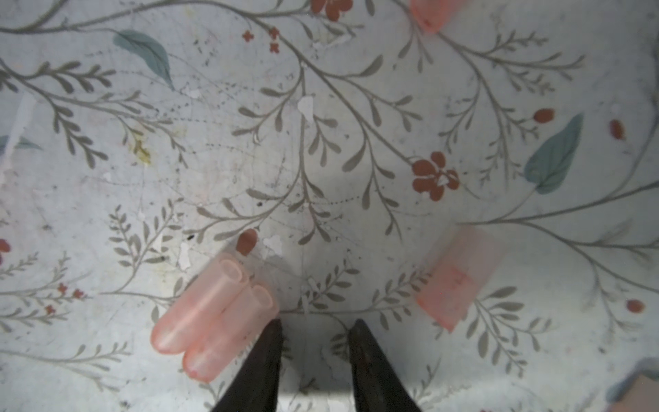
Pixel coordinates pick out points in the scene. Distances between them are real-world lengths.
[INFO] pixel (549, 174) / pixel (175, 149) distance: 15.0 centimeters
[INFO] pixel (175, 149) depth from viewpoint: 9.0 centimeters
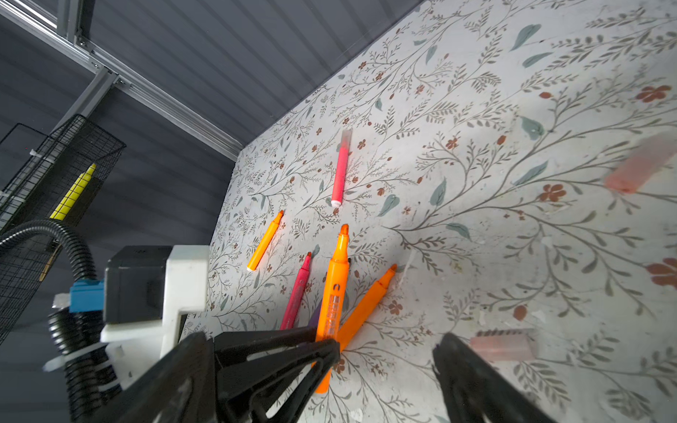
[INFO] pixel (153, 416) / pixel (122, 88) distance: 85.1 centimeters
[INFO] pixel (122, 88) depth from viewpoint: 61.7 centimeters
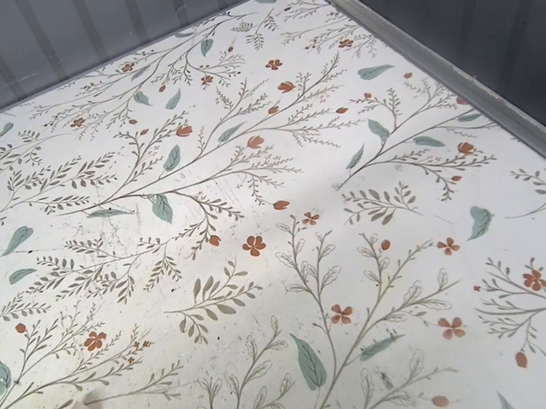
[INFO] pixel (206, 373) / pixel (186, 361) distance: 1.5 centimeters
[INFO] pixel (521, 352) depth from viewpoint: 23.7 centimeters
